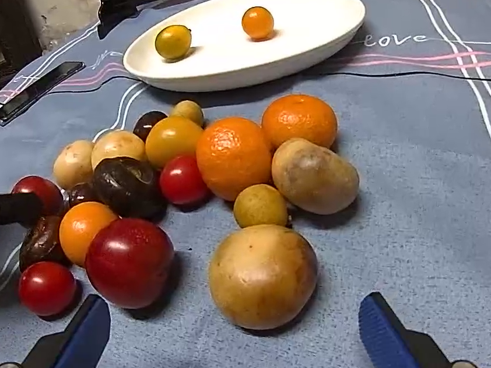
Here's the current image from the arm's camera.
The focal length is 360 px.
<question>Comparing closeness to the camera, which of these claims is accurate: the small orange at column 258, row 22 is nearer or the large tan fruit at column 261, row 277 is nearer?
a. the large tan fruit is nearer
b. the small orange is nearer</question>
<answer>a</answer>
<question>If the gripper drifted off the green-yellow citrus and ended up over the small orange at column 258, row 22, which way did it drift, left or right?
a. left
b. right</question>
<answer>b</answer>
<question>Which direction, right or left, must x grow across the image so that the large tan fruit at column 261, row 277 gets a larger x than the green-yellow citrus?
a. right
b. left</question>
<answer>a</answer>
